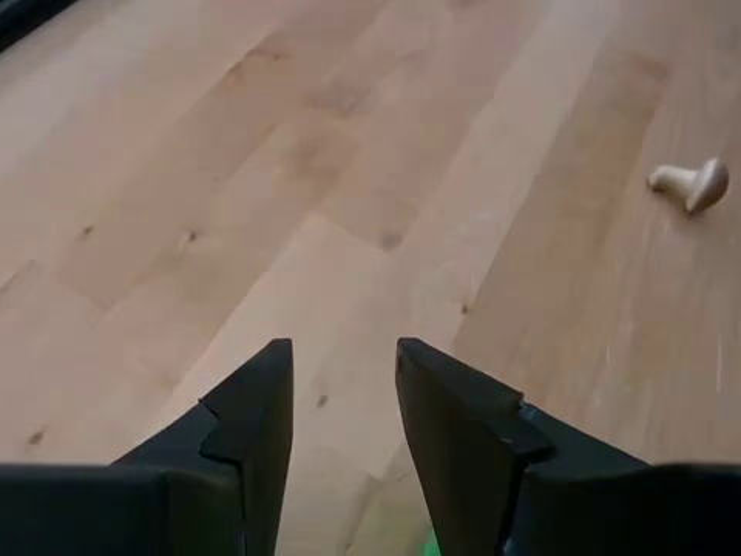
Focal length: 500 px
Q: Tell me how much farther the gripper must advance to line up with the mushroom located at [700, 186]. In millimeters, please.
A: about 178 mm
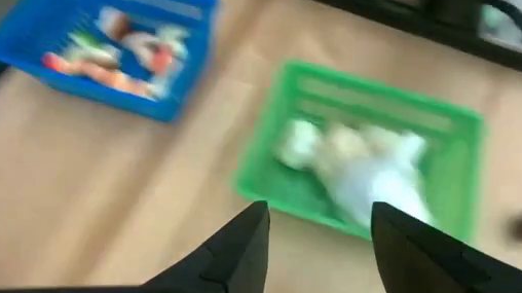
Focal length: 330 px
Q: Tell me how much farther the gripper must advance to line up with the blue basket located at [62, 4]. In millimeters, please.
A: about 229 mm
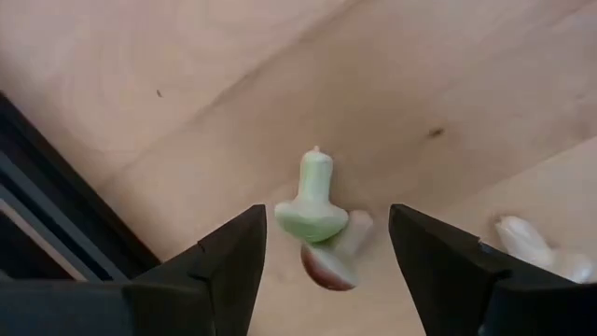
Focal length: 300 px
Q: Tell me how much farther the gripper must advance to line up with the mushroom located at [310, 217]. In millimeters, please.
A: about 7 mm
